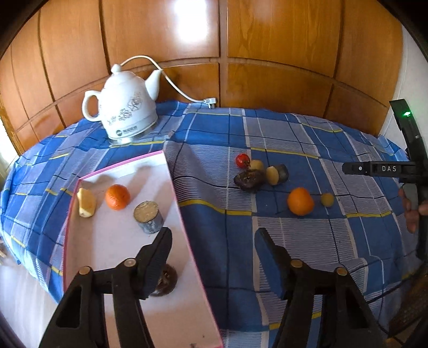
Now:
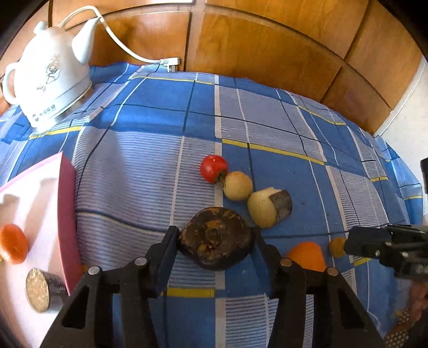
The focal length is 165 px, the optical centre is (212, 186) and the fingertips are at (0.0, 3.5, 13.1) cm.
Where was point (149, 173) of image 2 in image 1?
[213, 163]
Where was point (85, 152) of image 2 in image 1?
[174, 153]
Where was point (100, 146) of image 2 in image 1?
[182, 150]
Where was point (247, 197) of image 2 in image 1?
[264, 171]
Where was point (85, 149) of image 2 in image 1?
[173, 151]
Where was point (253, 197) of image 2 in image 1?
[267, 170]
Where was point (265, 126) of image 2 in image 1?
[276, 139]
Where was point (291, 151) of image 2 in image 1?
[293, 151]
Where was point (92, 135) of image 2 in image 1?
[175, 145]
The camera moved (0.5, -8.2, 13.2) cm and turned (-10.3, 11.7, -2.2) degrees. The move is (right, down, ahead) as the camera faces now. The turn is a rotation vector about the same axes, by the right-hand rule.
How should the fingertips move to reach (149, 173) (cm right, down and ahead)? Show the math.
Same point in image 1: (213, 163)
Lens distortion: small
With the camera's turn undone = (213, 163) rotated by (10.3, -11.7, 2.2) degrees = (180, 130)
Shift in y = 130 - 173 = -43 px
Pixels from centre = 130 - 186 = -56 px
Depth = (focal length · move down - pixels from centre · move ahead) / shift = (165 · (-8.2) - (-56) · 13.2) / (-43) = (-1353 - (-739.2)) / (-43) = -613.8 / (-43) = 14.3 cm
Right of the camera ≈ -5.7 cm
Down from the camera ≈ -1.2 cm
From the fingertips = (right, down, depth) - fingertips = (-5.7, -1.2, 14.3) - (0.0, 3.5, 13.1) = (-5.7, -4.7, 1.2) cm
Is that point where the fingertips would close? no
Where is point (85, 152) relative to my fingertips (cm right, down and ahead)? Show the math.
Same point in image 1: (174, 153)
Lens distortion: too large to triangulate
Depth by eye ≈ 13.1 cm
Right of the camera ≈ -13.3 cm
Down from the camera ≈ -3.6 cm
From the fingertips = (right, down, depth) - fingertips = (-13.3, -3.6, 13.1) - (0.0, 3.5, 13.1) = (-13.3, -7.1, 0.0) cm
Is that point where the fingertips would close? no
